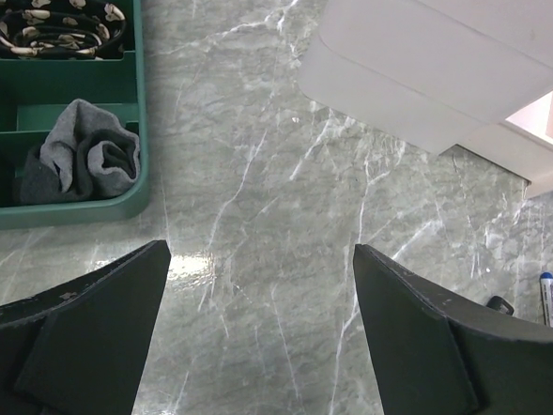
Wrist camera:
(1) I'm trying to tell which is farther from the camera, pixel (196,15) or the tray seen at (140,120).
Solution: The farther one is pixel (196,15).
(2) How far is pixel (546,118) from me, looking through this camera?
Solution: It's 18.0 inches away.
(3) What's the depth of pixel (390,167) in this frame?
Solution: The camera is 15.5 inches from pixel (390,167).
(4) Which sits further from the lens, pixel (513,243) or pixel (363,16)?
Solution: My answer is pixel (513,243).
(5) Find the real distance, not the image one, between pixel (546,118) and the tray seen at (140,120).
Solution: Close to 18.9 inches.
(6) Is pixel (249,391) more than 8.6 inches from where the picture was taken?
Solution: Yes.
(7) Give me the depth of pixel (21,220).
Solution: I'd say 10.1 inches.
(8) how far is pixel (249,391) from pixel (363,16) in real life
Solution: Roughly 12.4 inches in a straight line.
